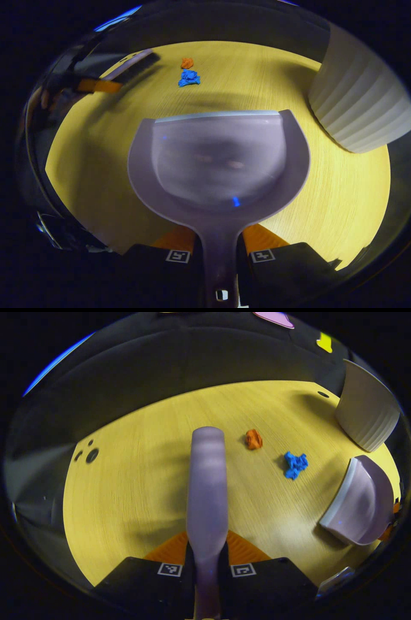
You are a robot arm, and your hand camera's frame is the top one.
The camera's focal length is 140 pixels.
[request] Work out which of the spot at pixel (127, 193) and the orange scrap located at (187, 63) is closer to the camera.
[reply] spot at pixel (127, 193)
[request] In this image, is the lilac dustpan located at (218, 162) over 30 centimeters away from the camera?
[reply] no
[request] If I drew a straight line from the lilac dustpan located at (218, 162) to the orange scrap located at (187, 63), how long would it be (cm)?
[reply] 26.8
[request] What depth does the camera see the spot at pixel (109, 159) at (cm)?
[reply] 19.4
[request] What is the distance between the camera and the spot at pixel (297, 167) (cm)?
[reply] 12.0
